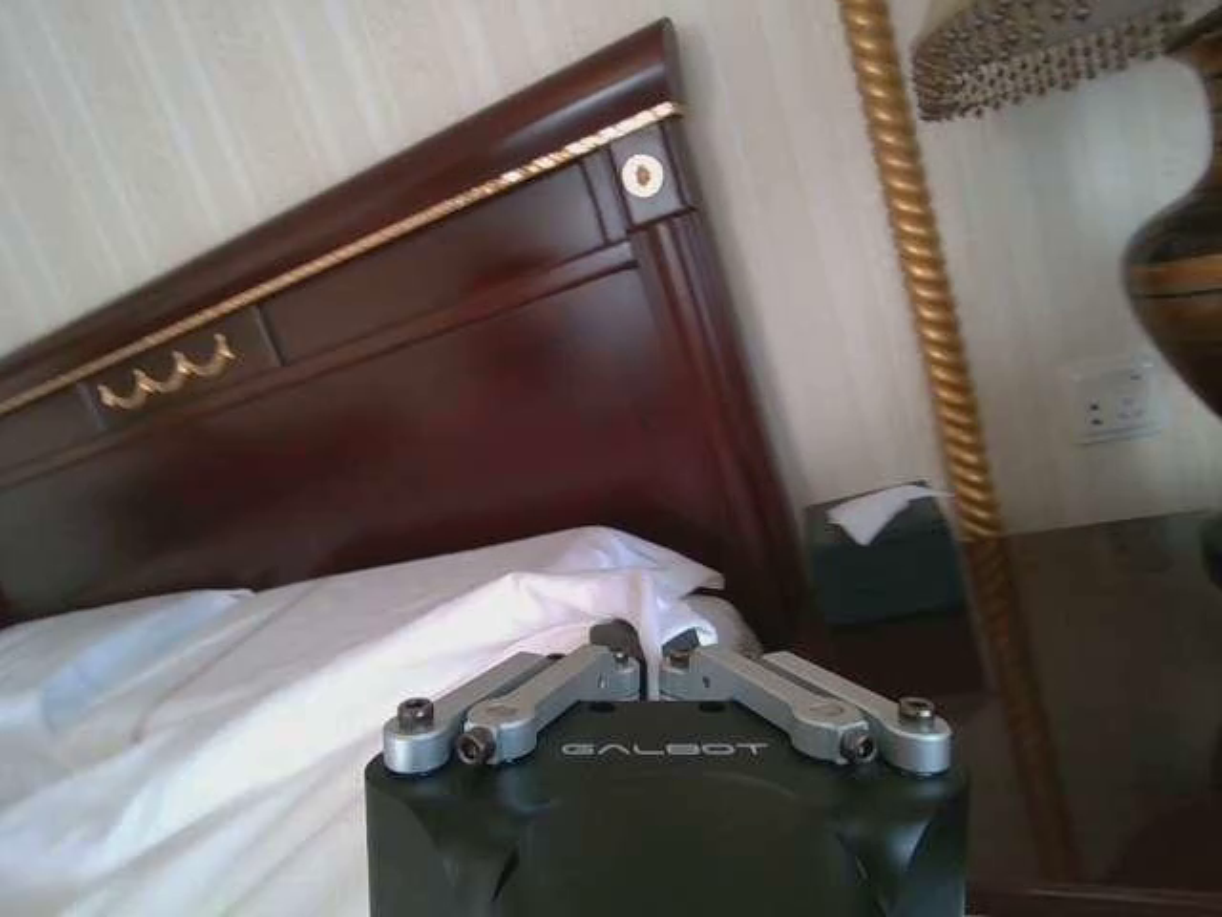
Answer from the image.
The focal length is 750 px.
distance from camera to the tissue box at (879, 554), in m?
That's 0.678 meters.
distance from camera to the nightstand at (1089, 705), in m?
That's 0.557 meters.
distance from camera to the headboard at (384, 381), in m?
That's 1.068 meters.
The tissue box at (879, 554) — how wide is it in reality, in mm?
It's about 134 millimeters across.
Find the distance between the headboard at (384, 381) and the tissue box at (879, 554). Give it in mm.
Estimated: 713 millimeters.
